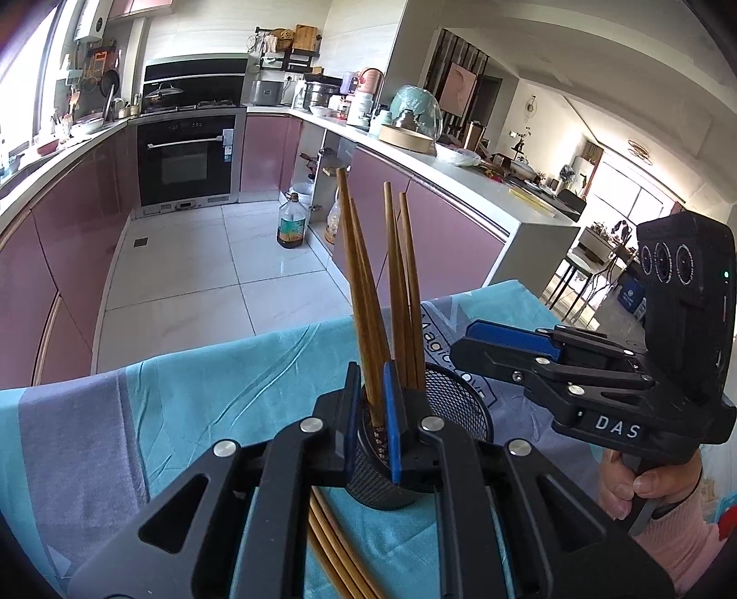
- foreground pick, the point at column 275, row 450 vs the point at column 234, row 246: the point at column 275, row 450
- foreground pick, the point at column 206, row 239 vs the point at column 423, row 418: the point at column 423, row 418
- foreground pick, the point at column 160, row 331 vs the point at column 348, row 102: the point at column 160, row 331
